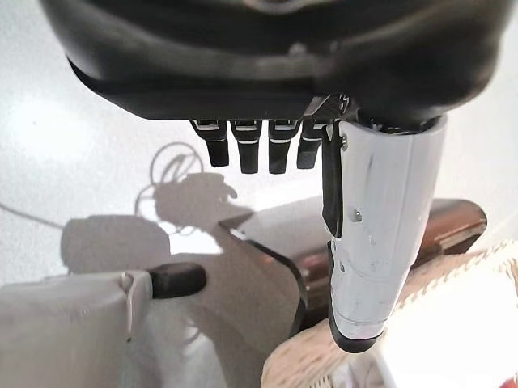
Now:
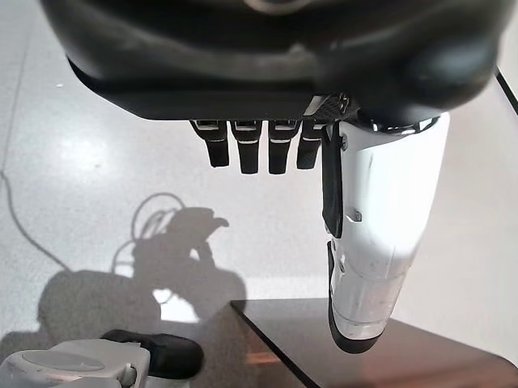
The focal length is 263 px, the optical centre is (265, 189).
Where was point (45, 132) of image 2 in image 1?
out of view
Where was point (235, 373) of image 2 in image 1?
[240, 278]
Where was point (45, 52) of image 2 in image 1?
out of view
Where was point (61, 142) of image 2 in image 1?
out of view
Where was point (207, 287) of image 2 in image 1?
[192, 214]
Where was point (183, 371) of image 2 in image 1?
[191, 287]
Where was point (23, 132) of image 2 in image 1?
out of view
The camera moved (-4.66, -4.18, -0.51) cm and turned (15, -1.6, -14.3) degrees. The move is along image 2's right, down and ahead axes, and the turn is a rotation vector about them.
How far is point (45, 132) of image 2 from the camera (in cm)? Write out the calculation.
Same point in image 1: out of view, so can't triangulate
Depth by eye ≈ 51.5 cm
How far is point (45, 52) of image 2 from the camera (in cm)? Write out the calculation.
Same point in image 1: out of view, so can't triangulate
Depth by eye ≈ 56.3 cm
